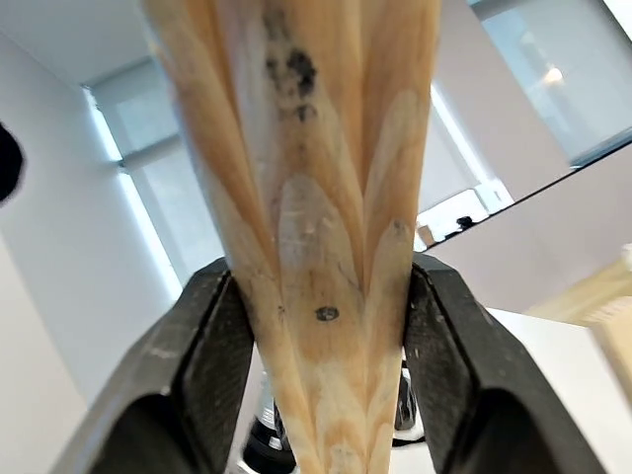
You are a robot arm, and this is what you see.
Need depth of the surface at 232,91 from the camera. Give it in centimetres. Return JSON.
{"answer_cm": 5.3}
What distance separates the surface at 401,262 from the camera? Give it in centimetres. Return JSON.
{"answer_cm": 6.9}
Need depth of the surface at 315,443 from the camera. Give it in centimetres. Return JSON.
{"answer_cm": 10.3}
What depth would a depth sensor at the camera report for the surface at 349,195? Give it in centimetres. Return JSON.
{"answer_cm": 6.0}
As seen in the photo, which lies farther from the camera: the surface at 436,317 or the surface at 349,365? Return JSON.
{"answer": "surface at 349,365"}
